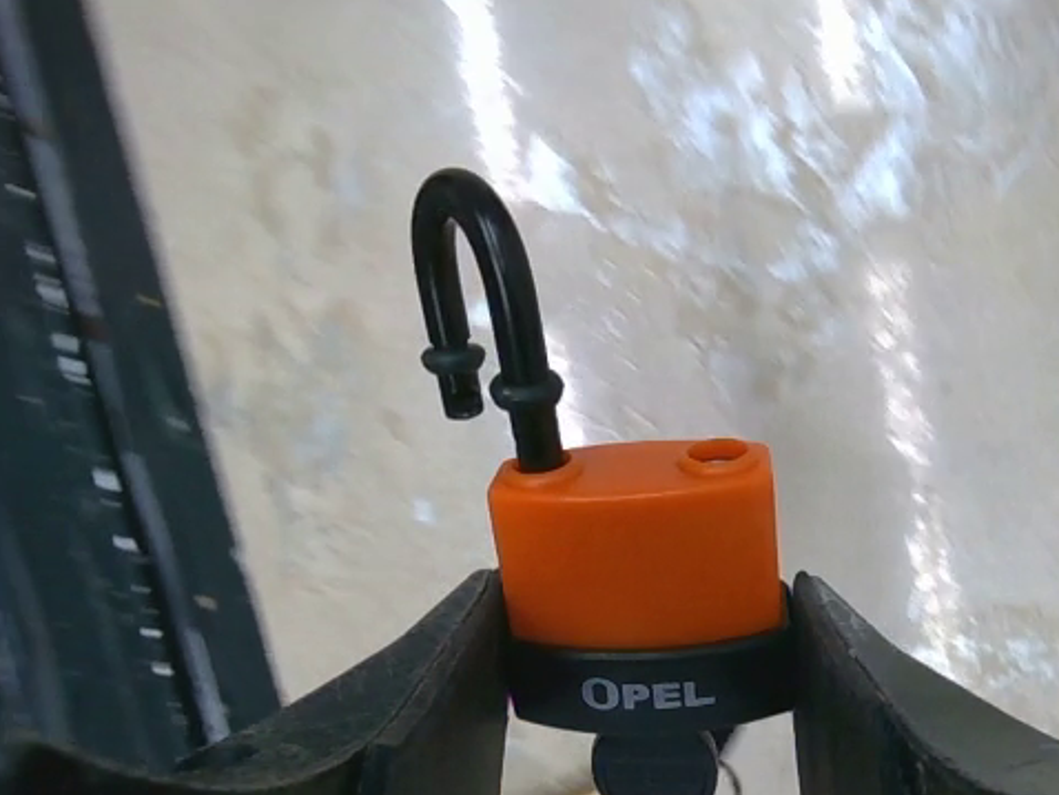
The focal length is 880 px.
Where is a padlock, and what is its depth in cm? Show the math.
Pixel: (636, 548)
Endpoints: (490, 513), (756, 443)
Span in the image = sqrt((756 - 490)^2 + (513 - 443)^2) = 275 px
Physical span ≈ 4.0 cm
Depth = focal length * physical span / span in the image = 880 * 4.0 / 275 = 12.8 cm
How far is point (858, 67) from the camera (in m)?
0.256
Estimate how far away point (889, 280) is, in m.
0.264
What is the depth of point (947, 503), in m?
0.272
